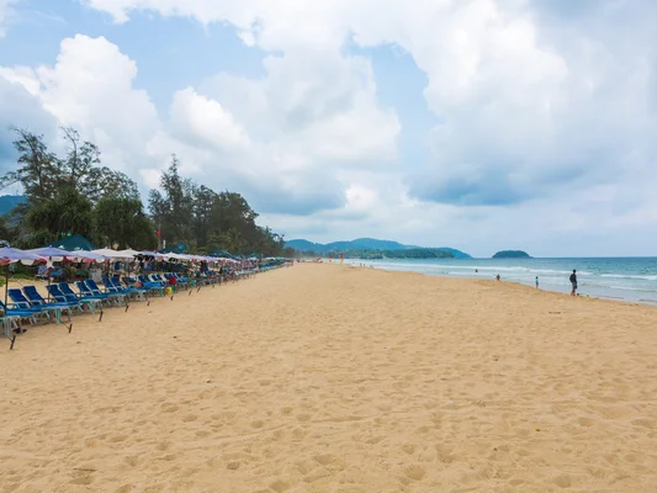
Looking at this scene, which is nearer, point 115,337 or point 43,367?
point 43,367

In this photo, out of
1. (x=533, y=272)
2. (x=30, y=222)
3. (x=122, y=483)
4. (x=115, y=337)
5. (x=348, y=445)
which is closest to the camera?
(x=122, y=483)

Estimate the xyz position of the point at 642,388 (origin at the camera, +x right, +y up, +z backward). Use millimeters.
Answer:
(3864, -1752, -4819)

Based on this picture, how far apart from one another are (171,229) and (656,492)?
69.7 metres

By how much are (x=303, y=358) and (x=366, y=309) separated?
579cm

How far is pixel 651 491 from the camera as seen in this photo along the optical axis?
2.75 meters

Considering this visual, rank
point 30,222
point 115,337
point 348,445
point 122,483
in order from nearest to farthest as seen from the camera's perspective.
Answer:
point 122,483, point 348,445, point 115,337, point 30,222

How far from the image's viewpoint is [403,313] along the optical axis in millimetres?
11176

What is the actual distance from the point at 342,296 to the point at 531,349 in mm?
9966

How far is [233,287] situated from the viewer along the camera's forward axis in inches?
893

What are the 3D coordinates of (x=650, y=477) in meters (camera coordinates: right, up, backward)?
(2.39, -1.72, -2.91)

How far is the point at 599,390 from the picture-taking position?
4810 millimetres

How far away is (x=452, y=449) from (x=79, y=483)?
2967 millimetres

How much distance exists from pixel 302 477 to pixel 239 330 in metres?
6.25

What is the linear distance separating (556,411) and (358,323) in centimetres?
574

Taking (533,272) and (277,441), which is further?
(533,272)

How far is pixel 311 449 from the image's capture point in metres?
3.45

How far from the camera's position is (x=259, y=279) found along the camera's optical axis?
32.5m

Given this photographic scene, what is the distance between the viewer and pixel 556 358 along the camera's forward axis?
20.8 feet

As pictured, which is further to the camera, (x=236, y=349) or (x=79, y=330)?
(x=79, y=330)

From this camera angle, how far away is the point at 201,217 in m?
78.4

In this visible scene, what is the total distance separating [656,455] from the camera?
127 inches

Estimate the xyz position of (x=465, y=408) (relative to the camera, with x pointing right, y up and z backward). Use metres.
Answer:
(1.50, -1.78, -4.30)
